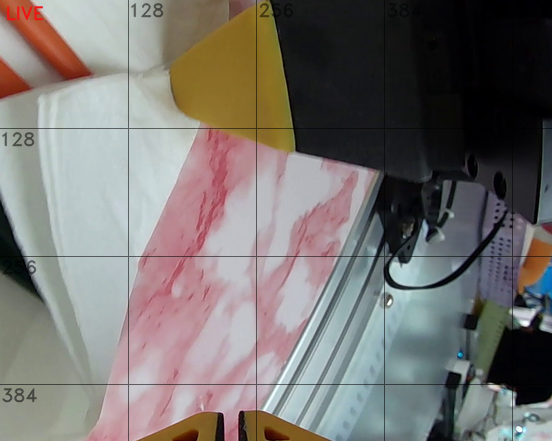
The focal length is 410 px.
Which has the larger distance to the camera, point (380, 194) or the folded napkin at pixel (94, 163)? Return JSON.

{"value": "point (380, 194)"}

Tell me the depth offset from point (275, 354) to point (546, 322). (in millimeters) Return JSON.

{"value_mm": 2471}

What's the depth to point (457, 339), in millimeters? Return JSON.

{"value_mm": 612}

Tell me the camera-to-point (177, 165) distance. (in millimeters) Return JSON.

{"value_mm": 115}

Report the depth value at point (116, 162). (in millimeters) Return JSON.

{"value_mm": 89}

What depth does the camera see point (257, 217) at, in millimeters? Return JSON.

{"value_mm": 151}

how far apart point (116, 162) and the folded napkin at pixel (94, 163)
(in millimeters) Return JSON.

{"value_mm": 8}

